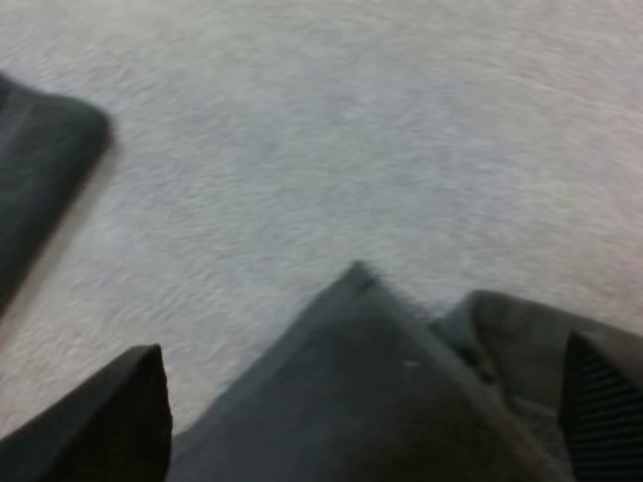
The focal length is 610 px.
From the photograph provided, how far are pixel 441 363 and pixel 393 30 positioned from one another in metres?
0.198

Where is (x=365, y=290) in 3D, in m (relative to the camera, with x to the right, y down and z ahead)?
(0.018, 0.020, 0.308)

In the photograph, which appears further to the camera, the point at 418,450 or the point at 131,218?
the point at 131,218

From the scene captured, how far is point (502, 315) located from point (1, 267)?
0.270 metres

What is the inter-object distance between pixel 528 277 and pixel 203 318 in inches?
6.51

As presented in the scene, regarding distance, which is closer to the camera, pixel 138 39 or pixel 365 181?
pixel 365 181

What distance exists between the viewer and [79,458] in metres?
0.076

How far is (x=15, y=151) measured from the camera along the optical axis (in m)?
0.340

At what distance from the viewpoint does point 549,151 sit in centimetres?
31.3

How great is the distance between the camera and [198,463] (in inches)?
11.57

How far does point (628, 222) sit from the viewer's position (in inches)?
11.50

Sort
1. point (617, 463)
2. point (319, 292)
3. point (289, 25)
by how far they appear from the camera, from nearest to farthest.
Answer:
1. point (617, 463)
2. point (319, 292)
3. point (289, 25)

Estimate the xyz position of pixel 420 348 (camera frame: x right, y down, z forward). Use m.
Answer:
(0.043, 0.046, 0.287)

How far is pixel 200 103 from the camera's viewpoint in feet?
1.219

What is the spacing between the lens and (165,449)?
10.5 cm

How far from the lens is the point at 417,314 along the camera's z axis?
0.976 feet

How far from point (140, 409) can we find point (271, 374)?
0.210 metres

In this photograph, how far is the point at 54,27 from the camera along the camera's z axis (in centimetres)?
42.1

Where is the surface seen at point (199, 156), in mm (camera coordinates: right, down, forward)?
(-76, -55, 359)

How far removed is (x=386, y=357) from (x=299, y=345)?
44 millimetres

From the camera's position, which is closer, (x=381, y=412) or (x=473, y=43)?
(x=381, y=412)

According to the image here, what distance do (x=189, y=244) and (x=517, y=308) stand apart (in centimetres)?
17.6

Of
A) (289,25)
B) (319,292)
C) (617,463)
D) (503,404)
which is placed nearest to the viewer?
(617,463)
